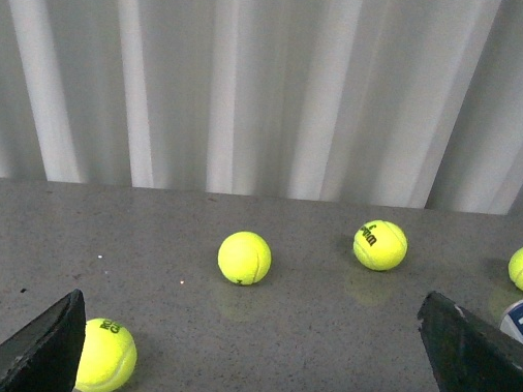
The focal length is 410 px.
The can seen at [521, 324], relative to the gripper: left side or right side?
Right
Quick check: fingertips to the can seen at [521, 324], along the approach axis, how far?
19.4 cm
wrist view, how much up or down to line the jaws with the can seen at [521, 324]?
19.3 cm down
